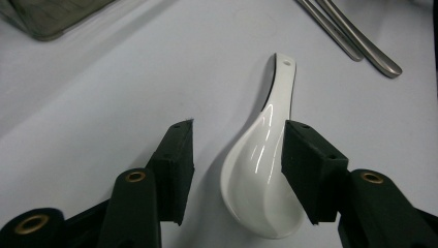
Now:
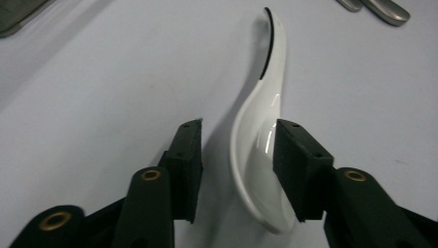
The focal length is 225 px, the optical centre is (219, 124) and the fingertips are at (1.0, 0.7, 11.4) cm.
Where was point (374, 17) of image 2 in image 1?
[373, 67]
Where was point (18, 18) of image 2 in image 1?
[62, 25]
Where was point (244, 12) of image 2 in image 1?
[261, 54]
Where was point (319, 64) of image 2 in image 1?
[326, 102]
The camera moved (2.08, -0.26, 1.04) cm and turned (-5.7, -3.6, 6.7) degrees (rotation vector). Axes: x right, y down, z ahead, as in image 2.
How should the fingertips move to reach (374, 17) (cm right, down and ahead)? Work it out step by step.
Same point in image 1: (373, 67)
Lens distortion: small
Corrected for the turn = (373, 67) rotated by (5.7, 3.6, -6.7) degrees = (391, 19)
Parallax in x = 391 - 374 = 17 px
Pixels from centre = 391 - 219 = 172 px
Depth = (focal length * move right - pixels from centre * move ahead) / parallax = (225 * 2.08 - 172 * 1.04) / 17 = (468 - 178.88) / 17 = 289.12 / 17 = 17.0 cm
Right of the camera ~ 11.9 cm
Down from the camera ~ -8.2 cm
From the fingertips = (right, down, depth) - fingertips = (11.9, -8.2, 17.0) - (1.0, 0.7, 11.4) = (10.9, -8.9, 5.6) cm
Would closing now pinch that exact spot? no
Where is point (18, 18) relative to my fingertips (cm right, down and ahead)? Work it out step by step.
Same point in image 1: (62, 25)
Lens distortion: small
Corrected for the turn = (62, 25) rotated by (5.7, 3.6, -6.7) degrees = (64, 21)
Parallax in x = 64 - 18 = 46 px
Pixels from centre = 64 - 219 = -155 px
Depth = (focal length * move right - pixels from centre * move ahead) / parallax = (225 * 2.08 - (-155) * 1.04) / 46 = (468 - (-161.2)) / 46 = 629.2 / 46 = 13.7 cm
Right of the camera = (x - centre x) * depth / focal length = (18 - 219) * 13.7 / 225 = -12.2 cm
Down from the camera = (y - centre y) * depth / focal length = (18 - 124) * 13.7 / 225 = -6.5 cm
From the fingertips = (right, down, depth) - fingertips = (-12.2, -6.5, 13.7) - (1.0, 0.7, 11.4) = (-13.2, -7.2, 2.3) cm
Would closing now pinch that exact spot? no
